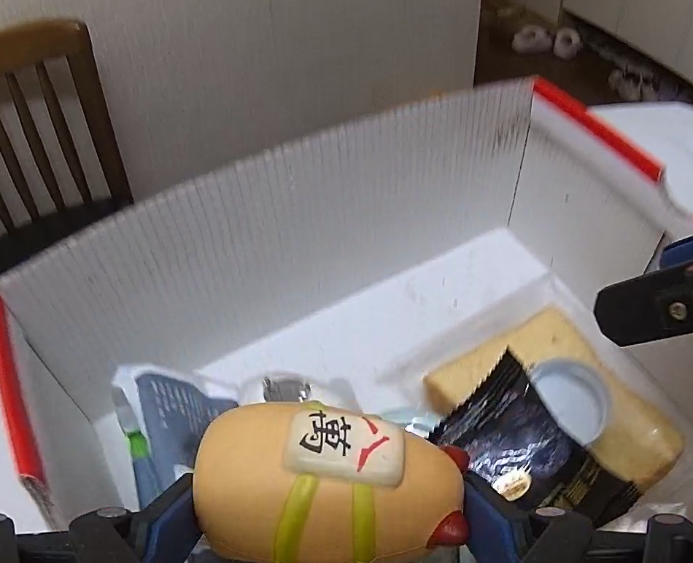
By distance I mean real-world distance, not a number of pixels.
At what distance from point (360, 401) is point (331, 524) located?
0.145 metres

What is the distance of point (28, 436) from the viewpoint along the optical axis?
0.143 metres

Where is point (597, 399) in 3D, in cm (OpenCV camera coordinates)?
(10.5, 4.6, 20.7)

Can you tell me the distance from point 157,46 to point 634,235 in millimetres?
897

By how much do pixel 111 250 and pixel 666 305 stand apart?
19.0cm

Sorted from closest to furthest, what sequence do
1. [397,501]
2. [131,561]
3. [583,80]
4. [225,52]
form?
[131,561] < [397,501] < [225,52] < [583,80]

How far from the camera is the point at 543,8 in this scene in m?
2.391

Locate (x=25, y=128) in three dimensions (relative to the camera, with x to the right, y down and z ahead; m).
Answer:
(-0.538, -0.277, 0.788)

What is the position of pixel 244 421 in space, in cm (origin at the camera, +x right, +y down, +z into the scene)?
(-2.6, 3.5, 13.2)

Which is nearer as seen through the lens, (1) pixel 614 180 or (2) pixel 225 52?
(1) pixel 614 180

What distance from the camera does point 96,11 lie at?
78.1 cm

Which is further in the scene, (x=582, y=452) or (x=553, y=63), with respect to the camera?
(x=553, y=63)

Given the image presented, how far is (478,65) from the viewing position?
2.179 metres

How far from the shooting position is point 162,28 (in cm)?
86.8

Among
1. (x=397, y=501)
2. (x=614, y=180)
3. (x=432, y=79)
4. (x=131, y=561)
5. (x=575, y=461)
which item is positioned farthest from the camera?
(x=432, y=79)

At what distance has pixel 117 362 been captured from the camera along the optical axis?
0.239m

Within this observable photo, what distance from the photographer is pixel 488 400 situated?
188mm

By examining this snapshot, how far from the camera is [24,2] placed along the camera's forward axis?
69.7 cm

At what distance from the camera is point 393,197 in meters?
0.271

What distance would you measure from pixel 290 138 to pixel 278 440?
1116 millimetres

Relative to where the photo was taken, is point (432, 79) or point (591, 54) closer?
point (432, 79)

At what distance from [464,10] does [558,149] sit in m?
1.064

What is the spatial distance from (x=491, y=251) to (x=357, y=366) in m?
0.116
